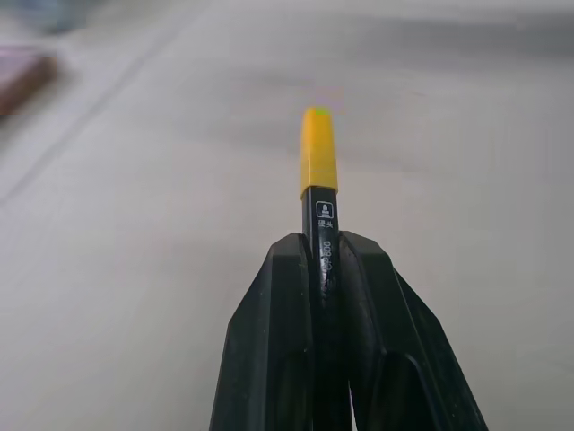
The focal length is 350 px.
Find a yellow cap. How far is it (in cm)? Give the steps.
Location: (317, 143)
Endpoints: (301, 152), (334, 152)
Span in pixels = 334 - 301 = 33 px
Actual span ≈ 1.1 cm
Distance = focal length * actual span / span in pixels = 350 * 1.1 / 33 = 11.7 cm
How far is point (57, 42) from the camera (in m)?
0.281
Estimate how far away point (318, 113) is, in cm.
12.3
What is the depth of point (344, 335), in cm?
7.4
